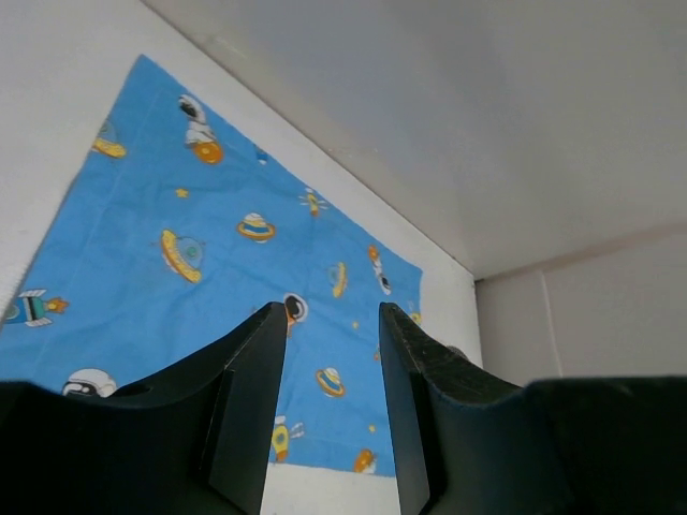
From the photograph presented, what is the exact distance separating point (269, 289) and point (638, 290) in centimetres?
76.6

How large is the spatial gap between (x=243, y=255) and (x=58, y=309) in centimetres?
19.0

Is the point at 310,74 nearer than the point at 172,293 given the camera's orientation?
No

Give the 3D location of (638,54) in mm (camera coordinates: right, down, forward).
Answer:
(353, -253, 503)

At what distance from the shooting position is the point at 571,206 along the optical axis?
30.79 inches

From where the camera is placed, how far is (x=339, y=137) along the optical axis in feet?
2.08

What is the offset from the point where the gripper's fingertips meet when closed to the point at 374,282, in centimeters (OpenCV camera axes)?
(4.9, 1.4, 51.6)

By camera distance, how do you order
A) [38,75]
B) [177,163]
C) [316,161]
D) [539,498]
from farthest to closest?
1. [316,161]
2. [177,163]
3. [38,75]
4. [539,498]

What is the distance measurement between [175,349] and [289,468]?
18.0 cm

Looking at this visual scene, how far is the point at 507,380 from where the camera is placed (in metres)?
0.94

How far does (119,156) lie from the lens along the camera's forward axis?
0.39 meters

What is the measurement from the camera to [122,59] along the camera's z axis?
0.41m

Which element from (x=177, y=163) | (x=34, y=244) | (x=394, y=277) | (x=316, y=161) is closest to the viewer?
(x=34, y=244)

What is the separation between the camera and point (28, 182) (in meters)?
0.32

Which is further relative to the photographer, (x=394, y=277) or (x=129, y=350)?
(x=394, y=277)

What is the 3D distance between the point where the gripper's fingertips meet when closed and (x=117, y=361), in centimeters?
26.7

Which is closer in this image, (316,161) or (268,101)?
(268,101)

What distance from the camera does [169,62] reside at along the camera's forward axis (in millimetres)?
458

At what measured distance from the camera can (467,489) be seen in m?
0.05

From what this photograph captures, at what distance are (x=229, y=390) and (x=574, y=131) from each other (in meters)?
0.68

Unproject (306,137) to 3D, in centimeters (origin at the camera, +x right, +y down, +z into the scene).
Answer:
(-6.0, -18.7, 62.6)

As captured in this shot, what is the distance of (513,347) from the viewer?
956 mm

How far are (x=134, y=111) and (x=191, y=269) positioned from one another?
0.545 ft

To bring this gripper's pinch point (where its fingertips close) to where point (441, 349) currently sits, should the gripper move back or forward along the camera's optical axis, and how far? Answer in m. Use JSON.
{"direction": "back", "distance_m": 0.052}

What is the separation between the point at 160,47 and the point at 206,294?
0.28 meters

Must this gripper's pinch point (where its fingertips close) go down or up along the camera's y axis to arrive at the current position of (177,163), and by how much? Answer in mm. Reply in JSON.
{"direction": "up", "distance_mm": 120}

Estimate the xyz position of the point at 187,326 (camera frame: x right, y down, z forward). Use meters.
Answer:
(-0.149, 0.059, 0.393)
